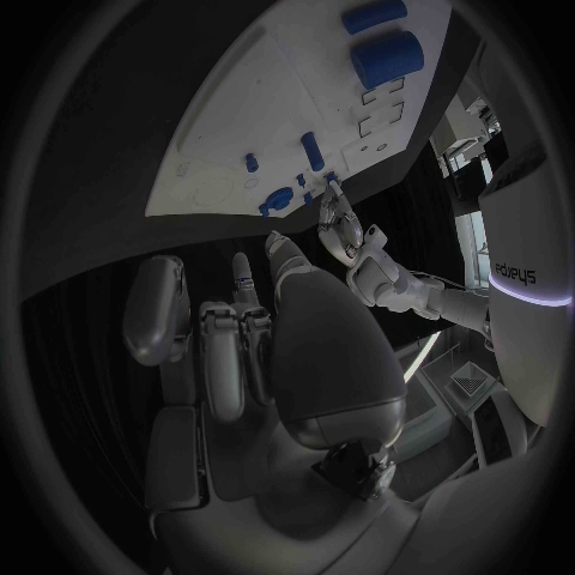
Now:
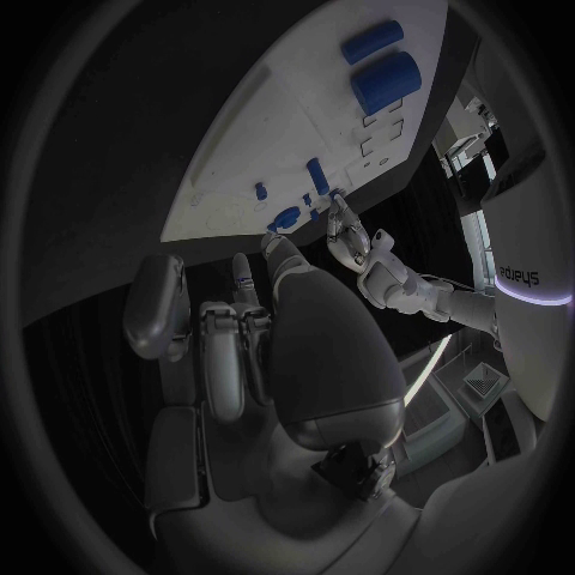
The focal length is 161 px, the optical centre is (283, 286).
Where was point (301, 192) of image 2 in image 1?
[294, 171]
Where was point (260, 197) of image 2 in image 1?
[250, 168]
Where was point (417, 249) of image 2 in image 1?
[410, 245]
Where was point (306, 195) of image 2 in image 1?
[300, 176]
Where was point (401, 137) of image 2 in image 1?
[401, 121]
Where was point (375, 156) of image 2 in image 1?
[373, 140]
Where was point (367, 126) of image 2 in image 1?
[366, 104]
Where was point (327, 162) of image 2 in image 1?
[323, 140]
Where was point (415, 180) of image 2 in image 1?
[411, 176]
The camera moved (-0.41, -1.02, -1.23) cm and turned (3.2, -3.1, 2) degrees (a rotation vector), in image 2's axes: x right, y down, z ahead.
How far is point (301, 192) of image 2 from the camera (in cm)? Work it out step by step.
Same point in image 1: (294, 171)
Lens distortion: too large to triangulate
Depth by eye ≈ 27.3 cm
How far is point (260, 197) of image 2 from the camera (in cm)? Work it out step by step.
Same point in image 1: (250, 168)
Lens distortion: too large to triangulate
Depth by eye ≈ 17.6 cm
